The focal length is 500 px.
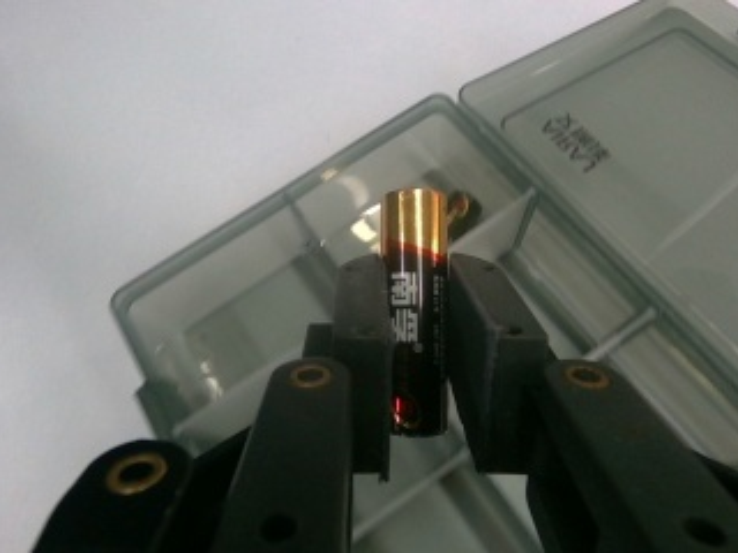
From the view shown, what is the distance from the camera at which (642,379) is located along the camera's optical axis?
166 mm

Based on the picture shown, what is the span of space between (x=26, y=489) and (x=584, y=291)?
8.28 inches

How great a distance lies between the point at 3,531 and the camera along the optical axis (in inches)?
6.73

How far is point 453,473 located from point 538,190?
9.4cm

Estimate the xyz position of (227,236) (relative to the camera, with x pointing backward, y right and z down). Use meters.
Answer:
(-0.162, -0.046, -0.013)

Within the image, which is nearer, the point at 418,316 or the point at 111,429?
the point at 418,316

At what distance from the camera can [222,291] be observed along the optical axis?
186mm

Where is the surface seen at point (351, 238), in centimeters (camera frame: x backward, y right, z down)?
(-19.7, -0.7, -1.5)

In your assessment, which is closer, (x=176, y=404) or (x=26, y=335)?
(x=176, y=404)

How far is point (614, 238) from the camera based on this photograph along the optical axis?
18.4cm

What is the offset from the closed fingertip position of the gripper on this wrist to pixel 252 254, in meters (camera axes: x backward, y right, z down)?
(-0.066, -0.050, -0.014)

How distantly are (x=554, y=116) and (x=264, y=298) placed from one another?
5.29 inches

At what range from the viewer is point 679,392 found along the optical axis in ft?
0.536

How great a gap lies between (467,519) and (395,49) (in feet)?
0.651

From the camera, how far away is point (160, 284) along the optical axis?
0.158m

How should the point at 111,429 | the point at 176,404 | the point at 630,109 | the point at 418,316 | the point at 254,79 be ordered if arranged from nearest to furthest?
the point at 418,316
the point at 176,404
the point at 111,429
the point at 630,109
the point at 254,79

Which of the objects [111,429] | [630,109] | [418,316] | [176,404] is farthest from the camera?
[630,109]

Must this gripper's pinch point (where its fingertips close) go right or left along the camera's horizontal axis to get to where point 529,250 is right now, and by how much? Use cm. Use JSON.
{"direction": "right", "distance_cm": 5.1}

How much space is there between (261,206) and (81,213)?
10.5 cm

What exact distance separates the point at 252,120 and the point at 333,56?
0.050m

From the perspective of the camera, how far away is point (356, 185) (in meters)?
0.183

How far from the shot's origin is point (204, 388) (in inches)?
7.09

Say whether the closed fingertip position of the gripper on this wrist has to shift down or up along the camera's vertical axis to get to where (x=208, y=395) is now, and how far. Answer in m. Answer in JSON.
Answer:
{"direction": "down", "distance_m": 0.036}

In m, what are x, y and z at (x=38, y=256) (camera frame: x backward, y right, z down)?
(-0.211, -0.140, -0.008)

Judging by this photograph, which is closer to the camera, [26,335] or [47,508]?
[47,508]

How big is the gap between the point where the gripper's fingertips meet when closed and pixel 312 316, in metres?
0.081

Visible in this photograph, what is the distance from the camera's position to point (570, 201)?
166mm
